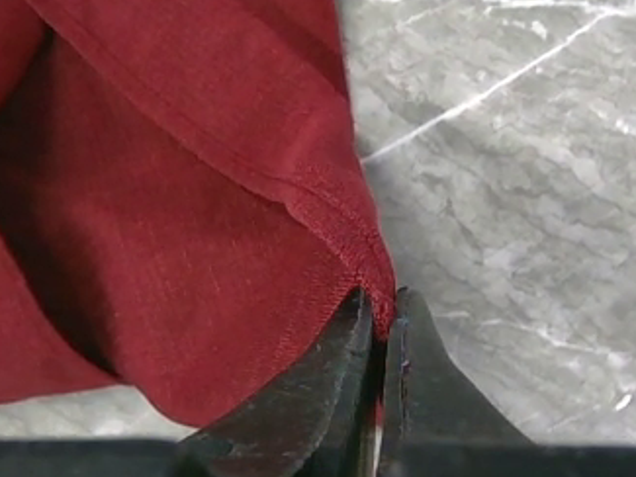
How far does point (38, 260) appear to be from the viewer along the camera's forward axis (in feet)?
1.101

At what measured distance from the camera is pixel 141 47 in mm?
330

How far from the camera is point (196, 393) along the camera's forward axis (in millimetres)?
321

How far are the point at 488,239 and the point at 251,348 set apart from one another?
0.382 feet

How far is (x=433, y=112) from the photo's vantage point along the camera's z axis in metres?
0.345

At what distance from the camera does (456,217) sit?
34.6 cm

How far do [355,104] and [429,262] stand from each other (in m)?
0.079

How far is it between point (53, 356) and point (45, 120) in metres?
0.102

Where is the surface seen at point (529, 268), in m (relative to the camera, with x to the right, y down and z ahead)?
(0.096, 0.014, 0.344)

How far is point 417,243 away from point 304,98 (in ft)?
0.277

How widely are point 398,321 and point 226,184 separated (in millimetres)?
213

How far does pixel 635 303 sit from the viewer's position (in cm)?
34.0

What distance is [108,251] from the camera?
1.091ft

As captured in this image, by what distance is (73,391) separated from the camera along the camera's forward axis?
33.4cm

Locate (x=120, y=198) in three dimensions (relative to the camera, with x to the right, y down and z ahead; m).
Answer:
(-0.082, -0.017, 0.336)

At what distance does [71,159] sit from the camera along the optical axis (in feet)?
1.119

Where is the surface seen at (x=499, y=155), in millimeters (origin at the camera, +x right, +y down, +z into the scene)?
(83, -38, 343)

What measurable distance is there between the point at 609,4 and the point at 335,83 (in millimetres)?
131
